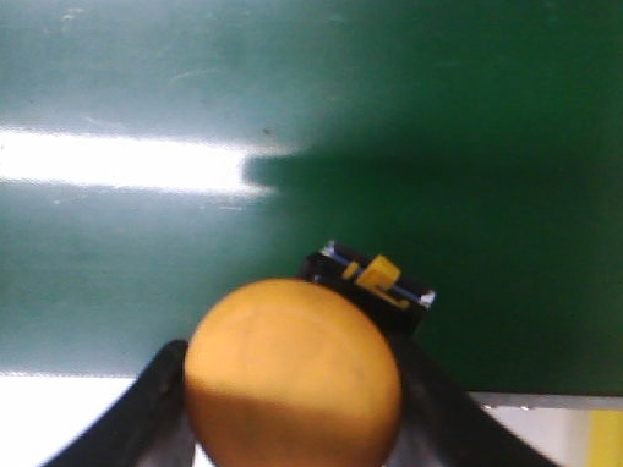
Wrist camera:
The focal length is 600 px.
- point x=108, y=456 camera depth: 3.0 in.
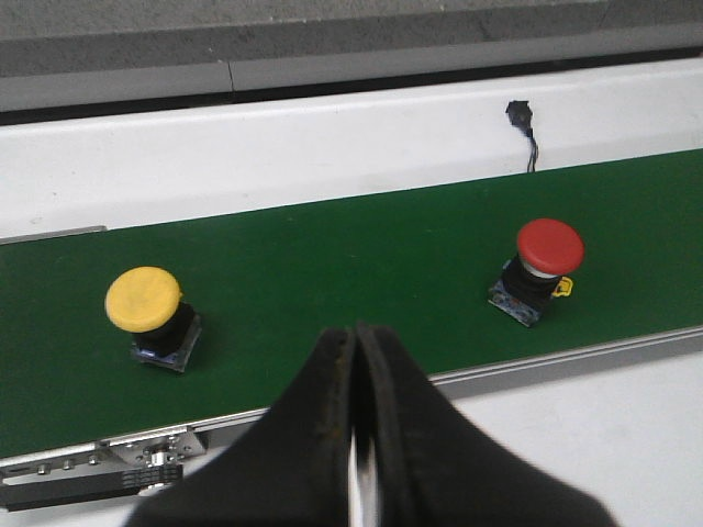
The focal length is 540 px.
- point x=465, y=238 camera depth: 15.8 in.
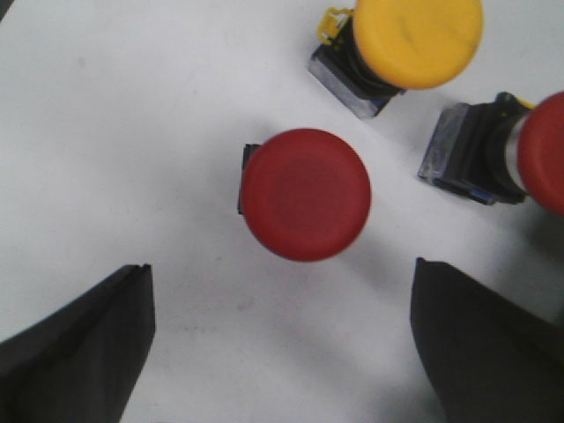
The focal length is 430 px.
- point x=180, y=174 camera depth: 7.6 in.
